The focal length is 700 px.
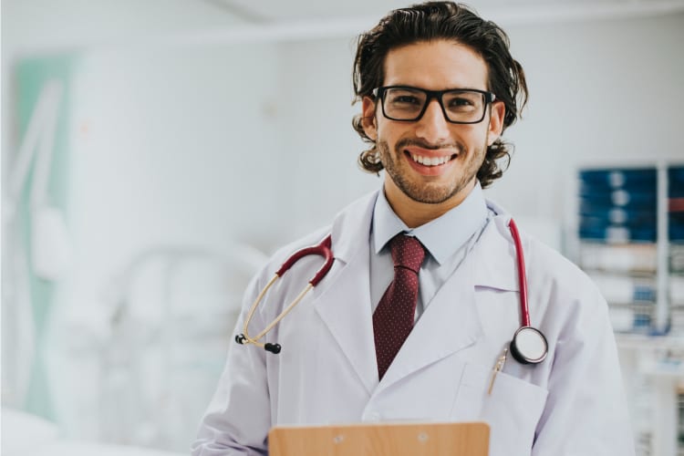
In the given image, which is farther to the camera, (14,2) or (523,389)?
(14,2)

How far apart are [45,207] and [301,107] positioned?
3.95 feet

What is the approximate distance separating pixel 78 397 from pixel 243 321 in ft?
5.24

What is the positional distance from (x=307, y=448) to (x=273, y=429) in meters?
0.04

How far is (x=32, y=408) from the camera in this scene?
247 cm

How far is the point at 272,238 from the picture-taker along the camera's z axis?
9.27 ft

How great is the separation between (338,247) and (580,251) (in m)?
2.66

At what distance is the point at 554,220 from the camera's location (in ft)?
13.2

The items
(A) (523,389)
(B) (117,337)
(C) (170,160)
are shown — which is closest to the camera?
(A) (523,389)

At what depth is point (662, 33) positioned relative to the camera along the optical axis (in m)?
3.77

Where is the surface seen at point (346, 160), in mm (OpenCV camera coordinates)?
(19, -313, 3244)

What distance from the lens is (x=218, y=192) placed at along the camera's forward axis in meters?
2.84

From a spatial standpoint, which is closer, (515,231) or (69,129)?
(515,231)

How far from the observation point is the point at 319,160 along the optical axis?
2.83 metres

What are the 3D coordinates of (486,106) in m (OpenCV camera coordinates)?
(0.21, -0.17, 1.00)

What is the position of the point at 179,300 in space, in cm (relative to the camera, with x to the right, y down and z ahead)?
(-66, 30, 284)

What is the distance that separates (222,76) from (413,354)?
249cm

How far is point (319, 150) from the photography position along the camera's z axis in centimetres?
290

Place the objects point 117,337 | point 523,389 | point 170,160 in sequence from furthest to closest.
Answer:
point 170,160, point 117,337, point 523,389

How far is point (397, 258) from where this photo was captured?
3.46ft

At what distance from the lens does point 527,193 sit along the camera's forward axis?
4004 mm

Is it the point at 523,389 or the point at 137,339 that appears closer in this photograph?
the point at 523,389

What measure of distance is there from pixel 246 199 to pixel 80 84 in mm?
799
